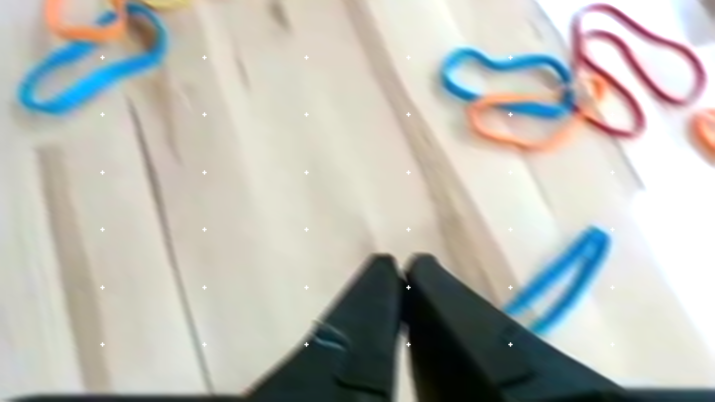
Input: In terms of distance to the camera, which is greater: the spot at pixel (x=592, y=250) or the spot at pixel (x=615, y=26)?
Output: The spot at pixel (x=615, y=26)
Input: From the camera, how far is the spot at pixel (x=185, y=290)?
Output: 230 mm
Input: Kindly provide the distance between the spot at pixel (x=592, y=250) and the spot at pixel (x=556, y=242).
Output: 18 mm
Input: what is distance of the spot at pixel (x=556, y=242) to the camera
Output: 263 mm
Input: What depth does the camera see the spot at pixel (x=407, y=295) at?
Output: 91 mm
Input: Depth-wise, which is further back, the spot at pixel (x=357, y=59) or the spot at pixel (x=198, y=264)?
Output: The spot at pixel (x=357, y=59)
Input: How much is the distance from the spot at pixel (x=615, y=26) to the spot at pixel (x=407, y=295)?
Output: 291 mm
